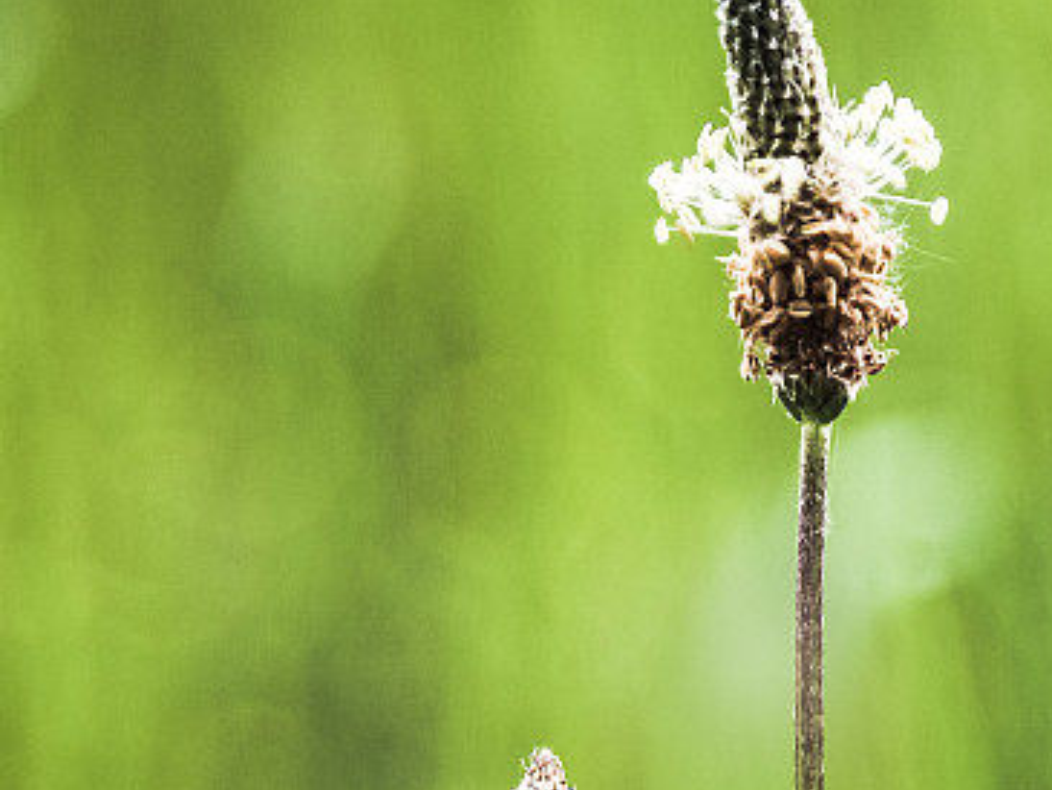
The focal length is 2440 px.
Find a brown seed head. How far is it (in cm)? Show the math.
Location: (814, 298)
Opposite edges: (811, 177), (819, 419)
Size in the image = √((819 − 811)² + (419 − 177)²) = 242 px
True size ≈ 1.2 cm
Depth = focal length × true size ÷ size in the image = 2440 × 1.2 ÷ 242 = 12.1 cm
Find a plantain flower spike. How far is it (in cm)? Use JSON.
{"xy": [796, 191], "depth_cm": 12.5}
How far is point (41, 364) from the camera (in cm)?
20.4
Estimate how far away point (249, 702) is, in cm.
20.5
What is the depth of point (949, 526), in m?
0.199
